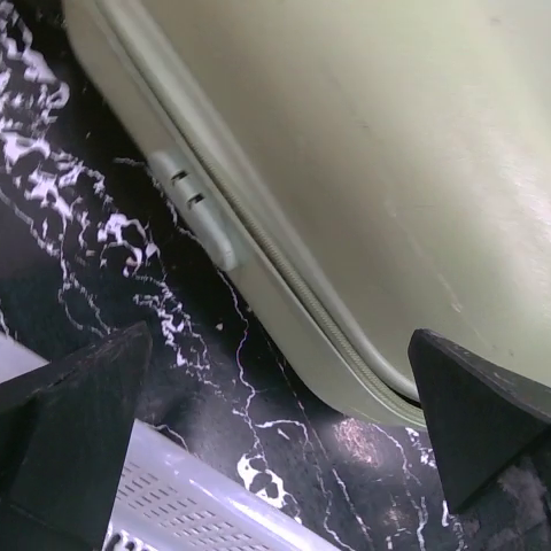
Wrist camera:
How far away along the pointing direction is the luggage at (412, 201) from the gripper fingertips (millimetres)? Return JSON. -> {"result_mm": 55}
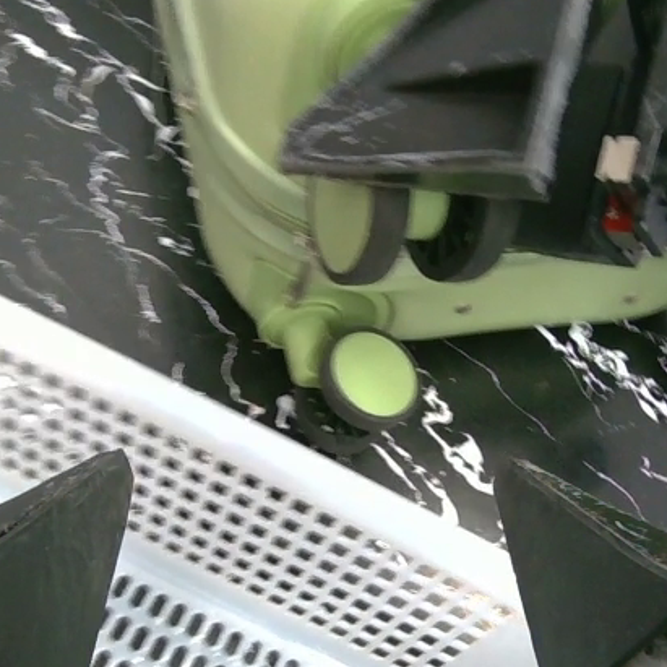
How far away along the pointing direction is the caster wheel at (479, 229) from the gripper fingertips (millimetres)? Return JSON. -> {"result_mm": 85}
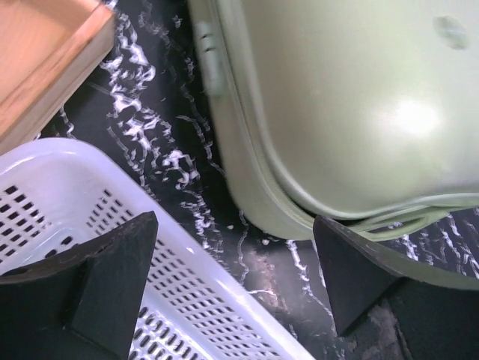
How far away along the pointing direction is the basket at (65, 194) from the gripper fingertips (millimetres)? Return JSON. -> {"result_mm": 49}
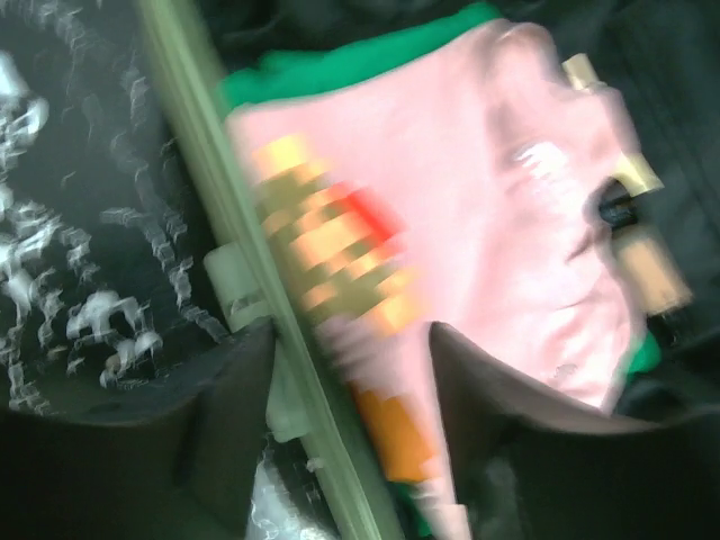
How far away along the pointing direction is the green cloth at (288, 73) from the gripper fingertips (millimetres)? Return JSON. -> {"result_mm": 156}
